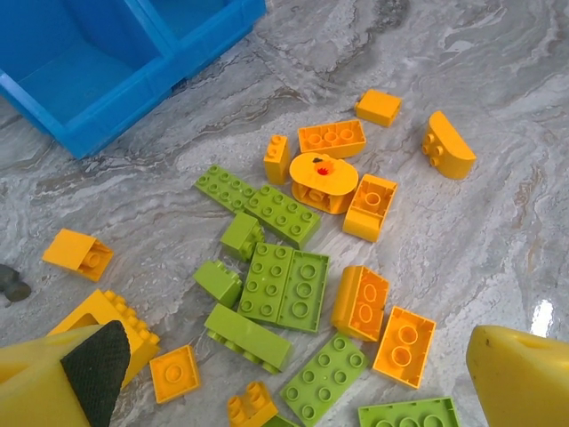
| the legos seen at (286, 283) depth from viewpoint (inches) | 11.1 |
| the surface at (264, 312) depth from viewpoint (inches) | 10.4 |
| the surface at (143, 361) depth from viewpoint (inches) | 10.6 |
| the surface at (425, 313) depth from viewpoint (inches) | 10.8 |
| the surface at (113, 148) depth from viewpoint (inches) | 15.7 |
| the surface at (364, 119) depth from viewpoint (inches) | 15.0 |
